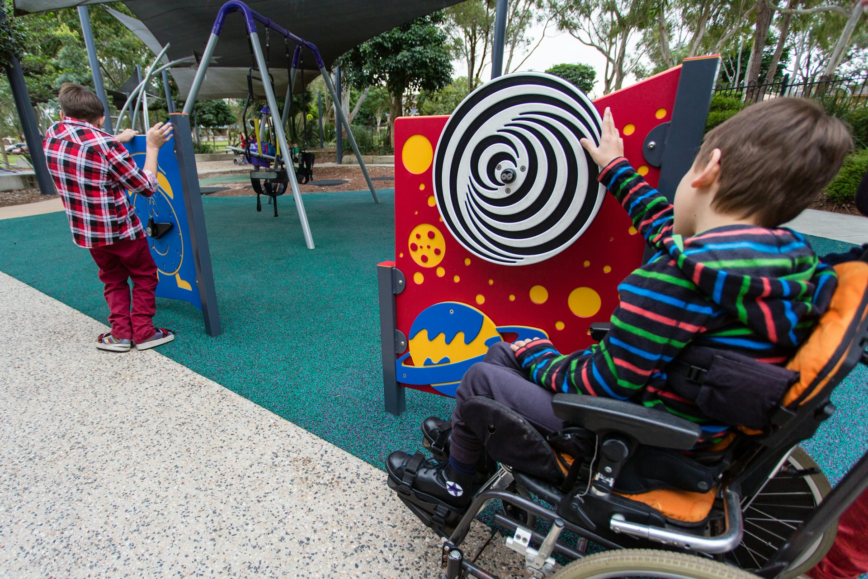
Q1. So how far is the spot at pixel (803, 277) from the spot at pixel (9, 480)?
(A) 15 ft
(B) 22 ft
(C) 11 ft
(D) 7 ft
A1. (D)

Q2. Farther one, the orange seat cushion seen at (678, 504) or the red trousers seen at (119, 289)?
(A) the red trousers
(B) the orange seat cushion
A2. (A)

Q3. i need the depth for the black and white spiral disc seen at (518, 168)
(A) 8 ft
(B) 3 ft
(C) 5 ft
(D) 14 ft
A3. (C)

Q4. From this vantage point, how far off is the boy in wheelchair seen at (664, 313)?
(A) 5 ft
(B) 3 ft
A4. (B)

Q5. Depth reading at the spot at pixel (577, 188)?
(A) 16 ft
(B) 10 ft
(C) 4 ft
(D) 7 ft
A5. (C)

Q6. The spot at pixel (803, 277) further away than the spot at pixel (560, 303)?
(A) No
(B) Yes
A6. (A)

